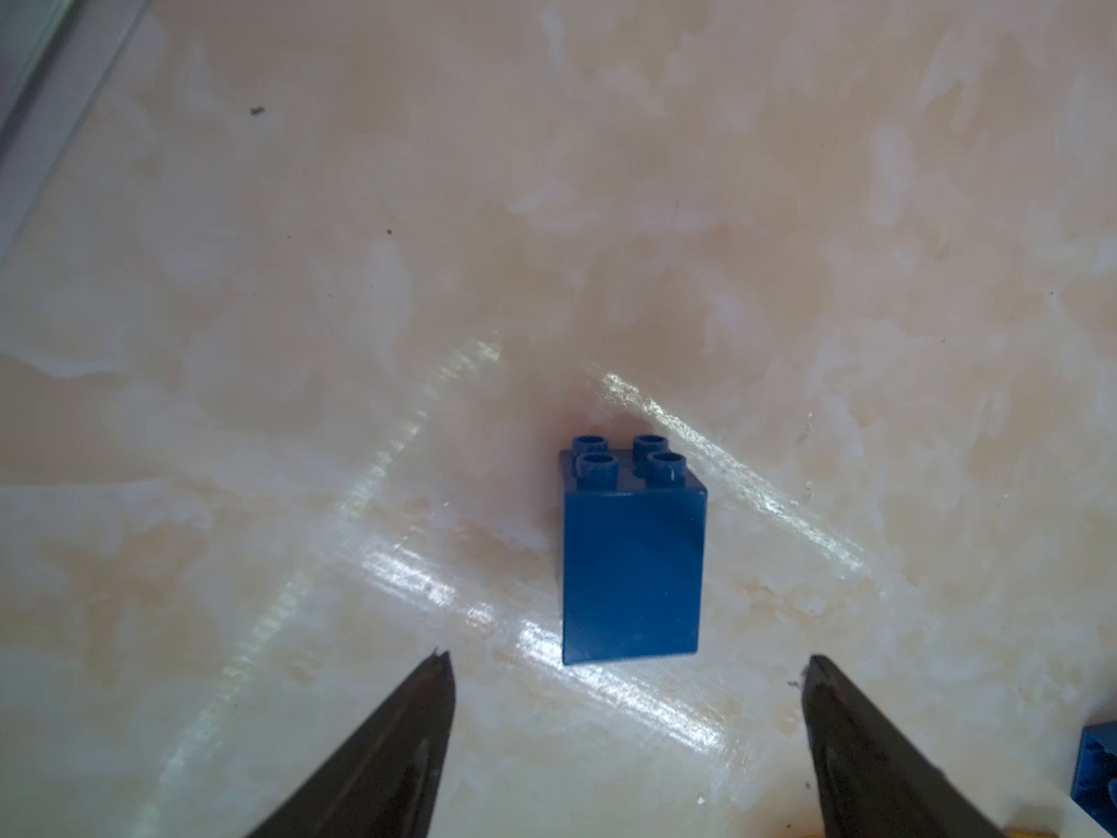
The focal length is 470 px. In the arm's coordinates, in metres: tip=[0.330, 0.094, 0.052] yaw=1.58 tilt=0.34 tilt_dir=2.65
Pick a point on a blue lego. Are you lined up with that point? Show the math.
Blue lego: at (631, 559)
Where the gripper would land: (615, 638)
Error right in the picture ≈ 0.004 m
Error up in the picture ≈ 0.018 m
Picture right, in the arm's axes = (cos(yaw), sin(yaw)) = (cos(1.58), sin(1.58)) = (-0.009, 1.000)
Picture up, in the arm's axes = (-sin(yaw), cos(yaw)) = (-1.000, -0.009)
Move = error right × picture right + error up × picture up = 0.004 × (-0.009, 1.000) + 0.018 × (-1.000, -0.009) = (-0.018, 0.004) m
Target = tip + move = (0.330, 0.094) + (-0.018, 0.004) = (0.312, 0.098) m
Distance to move = √((-0.018)² + 0.004²) = 0.018 m
Lined up (within 0.02 m)? 0.018 < 0.02, so yes
